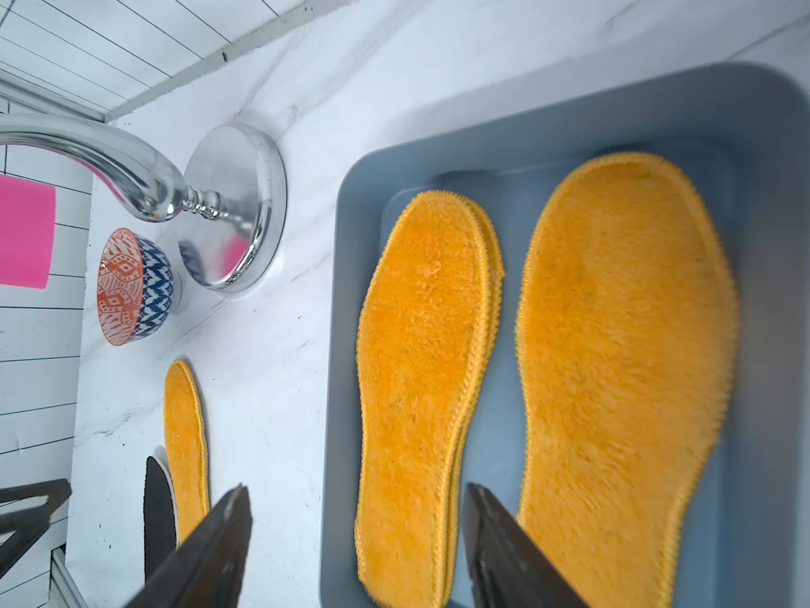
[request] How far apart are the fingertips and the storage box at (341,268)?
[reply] 5.7 in
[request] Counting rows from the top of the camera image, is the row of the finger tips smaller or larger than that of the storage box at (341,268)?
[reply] larger
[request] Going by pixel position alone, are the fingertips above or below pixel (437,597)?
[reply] above
